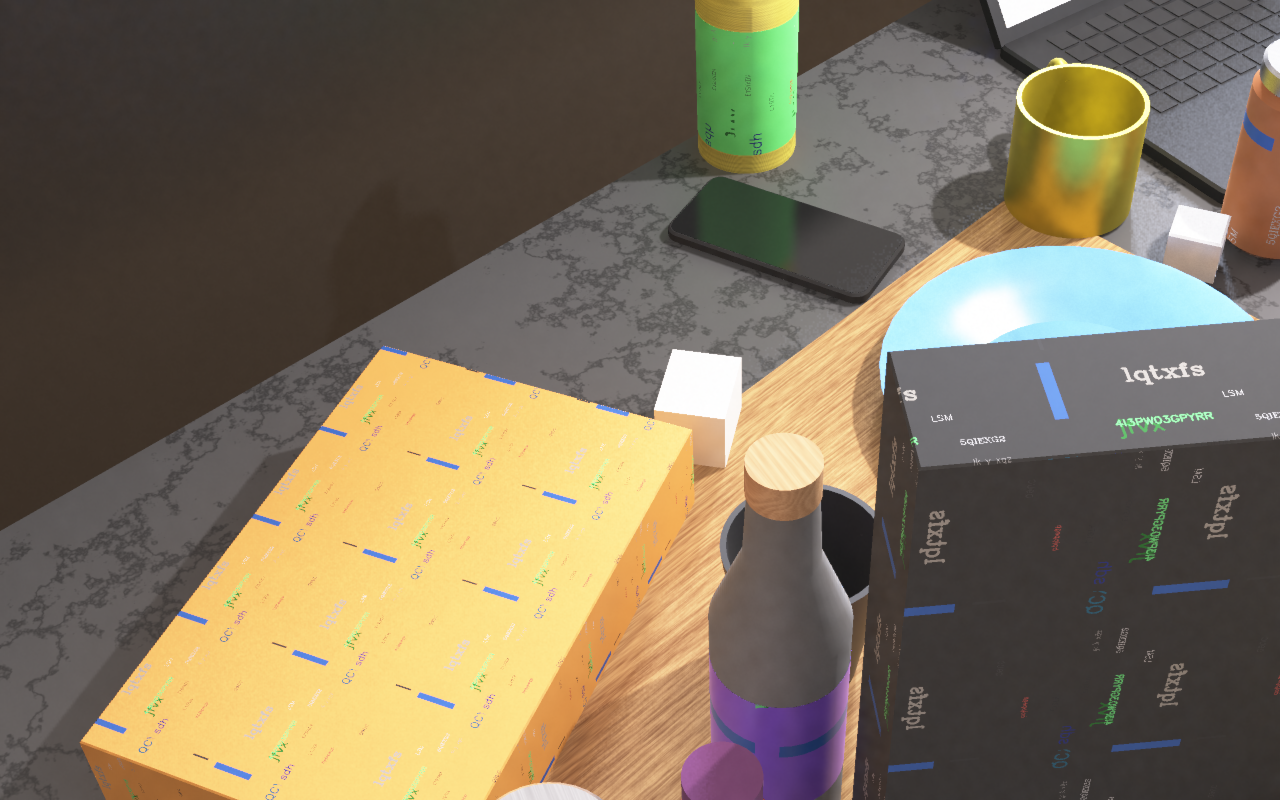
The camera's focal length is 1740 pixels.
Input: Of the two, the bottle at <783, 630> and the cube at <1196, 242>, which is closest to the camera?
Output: bottle
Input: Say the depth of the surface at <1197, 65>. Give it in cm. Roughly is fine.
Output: 121
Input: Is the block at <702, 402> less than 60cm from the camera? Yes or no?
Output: no
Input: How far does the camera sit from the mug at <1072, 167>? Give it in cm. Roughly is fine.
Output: 106
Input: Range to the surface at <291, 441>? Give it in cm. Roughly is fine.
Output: 101
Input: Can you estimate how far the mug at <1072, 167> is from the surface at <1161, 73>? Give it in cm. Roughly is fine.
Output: 19
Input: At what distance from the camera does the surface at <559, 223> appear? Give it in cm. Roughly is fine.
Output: 114
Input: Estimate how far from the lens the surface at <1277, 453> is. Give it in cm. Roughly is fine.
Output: 55
